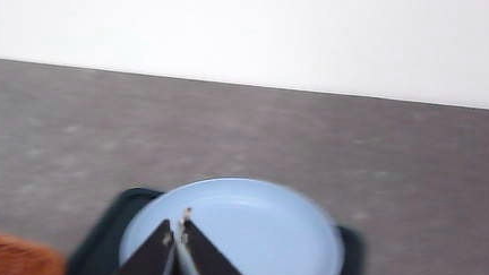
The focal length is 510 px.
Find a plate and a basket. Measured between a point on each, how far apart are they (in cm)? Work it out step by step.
Plate: at (276, 237), depth ≈ 50.4 cm
Basket: at (13, 274), depth ≈ 46.0 cm
Offset across the image ≈ 24.7 cm
Depth offset = 50.4 − 46.0 = 4.4 cm
Distance = √(offset across the image² + depth offset²) = √(24.7² + 4.4²) = 25.1 cm
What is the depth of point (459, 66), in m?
0.69
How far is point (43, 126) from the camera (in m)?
0.77
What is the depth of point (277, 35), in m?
0.77
